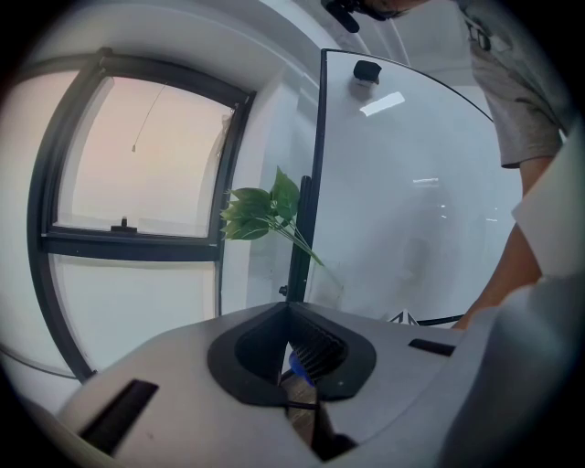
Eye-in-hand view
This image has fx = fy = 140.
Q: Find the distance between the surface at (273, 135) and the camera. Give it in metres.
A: 0.410 m
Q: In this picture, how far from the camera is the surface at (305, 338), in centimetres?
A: 7.9 cm
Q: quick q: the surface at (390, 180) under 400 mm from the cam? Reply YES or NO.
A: YES
